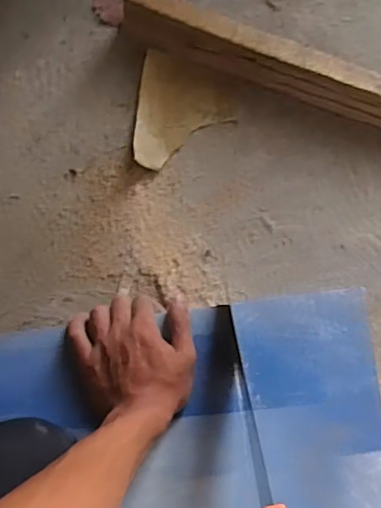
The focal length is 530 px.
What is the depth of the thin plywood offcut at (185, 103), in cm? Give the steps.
Edges: (157, 50), (157, 172)
Physical size ≈ 13.8 cm
Size in the image = 172 − 50 = 122 px
Distance from the camera = focal length × physical size / size in the image = 530 × 13.8 / 122 = 60.0 cm
